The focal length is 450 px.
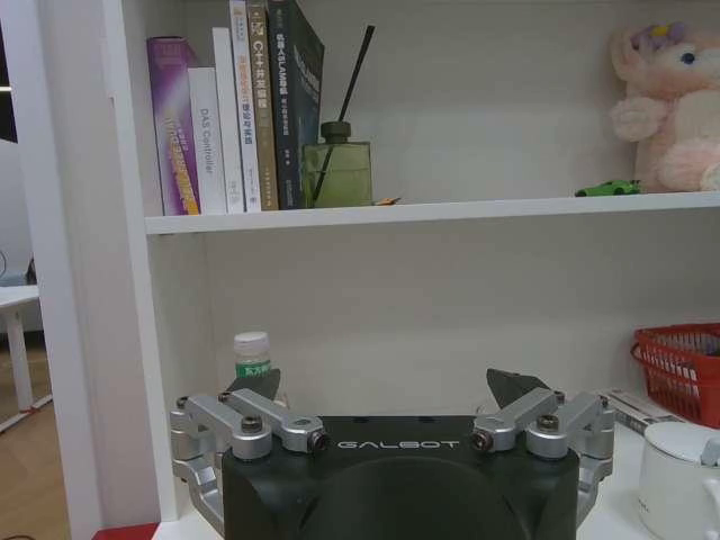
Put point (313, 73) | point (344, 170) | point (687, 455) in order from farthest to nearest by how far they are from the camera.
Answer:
1. point (313, 73)
2. point (344, 170)
3. point (687, 455)

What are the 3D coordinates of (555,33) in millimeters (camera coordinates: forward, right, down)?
(721, 319, -399)

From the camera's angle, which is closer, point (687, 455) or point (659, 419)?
point (687, 455)

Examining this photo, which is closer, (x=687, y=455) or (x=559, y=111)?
(x=687, y=455)

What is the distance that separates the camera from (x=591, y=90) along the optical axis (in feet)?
2.421

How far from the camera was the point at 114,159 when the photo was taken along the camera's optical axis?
2.249ft

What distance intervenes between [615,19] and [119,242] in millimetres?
886

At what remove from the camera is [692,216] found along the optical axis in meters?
0.782

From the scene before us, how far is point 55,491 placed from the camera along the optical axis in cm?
189.5

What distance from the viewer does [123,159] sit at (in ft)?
1.485

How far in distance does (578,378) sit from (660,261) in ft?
0.837

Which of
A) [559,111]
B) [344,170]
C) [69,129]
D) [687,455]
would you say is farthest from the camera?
[559,111]

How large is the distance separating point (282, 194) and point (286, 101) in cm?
10.6

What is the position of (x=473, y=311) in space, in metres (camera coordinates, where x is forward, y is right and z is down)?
(0.764, 0.193, 0.060)

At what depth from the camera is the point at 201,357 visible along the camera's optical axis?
0.648m

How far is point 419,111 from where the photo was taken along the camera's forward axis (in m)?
0.717

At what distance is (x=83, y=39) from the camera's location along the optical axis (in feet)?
2.189

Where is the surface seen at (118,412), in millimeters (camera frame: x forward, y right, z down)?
(738, -405, 228)

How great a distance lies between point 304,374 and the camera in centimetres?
75.1

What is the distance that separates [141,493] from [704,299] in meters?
1.060

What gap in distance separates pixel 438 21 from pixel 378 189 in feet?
0.924

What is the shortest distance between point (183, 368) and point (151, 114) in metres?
0.308

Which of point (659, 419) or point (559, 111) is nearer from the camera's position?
point (659, 419)
